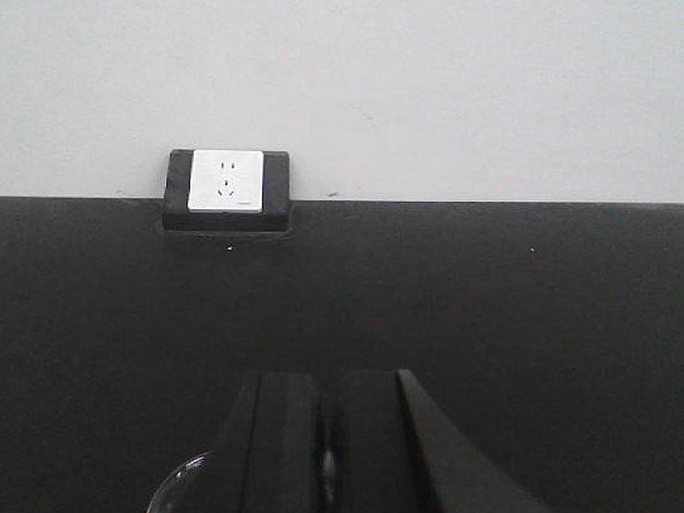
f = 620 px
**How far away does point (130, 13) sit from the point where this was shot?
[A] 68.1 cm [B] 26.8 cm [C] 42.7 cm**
[A] 68.1 cm

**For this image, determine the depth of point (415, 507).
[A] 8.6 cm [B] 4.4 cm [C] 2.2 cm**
[A] 8.6 cm

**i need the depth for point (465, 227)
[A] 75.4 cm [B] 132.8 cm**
[A] 75.4 cm

